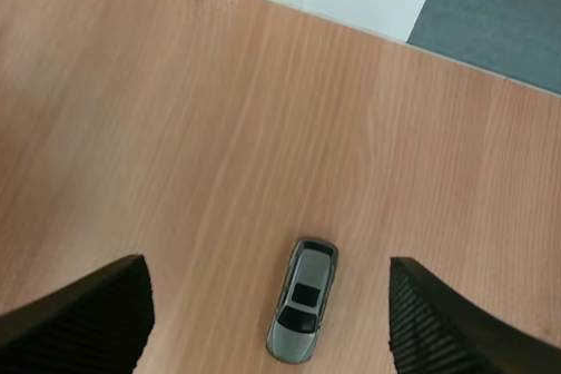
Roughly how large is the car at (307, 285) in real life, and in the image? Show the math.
True span ≈ 6.7 cm
Endpoints: (285, 362), (321, 239)
Span in pixels = √((321 − 285)² + (362 − 239)²) = 128 px
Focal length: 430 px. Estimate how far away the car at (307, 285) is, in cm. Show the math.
Depth = focal length × true span ÷ span in pixels = 430 × 6.7 ÷ 128 = 22.5 cm
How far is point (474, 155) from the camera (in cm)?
29.1
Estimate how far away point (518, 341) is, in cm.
7.1
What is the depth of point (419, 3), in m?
0.284
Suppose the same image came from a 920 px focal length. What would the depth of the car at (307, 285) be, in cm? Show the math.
Depth = focal length × true span ÷ span in pixels = 920 × 6.7 ÷ 128 = 48.2 cm
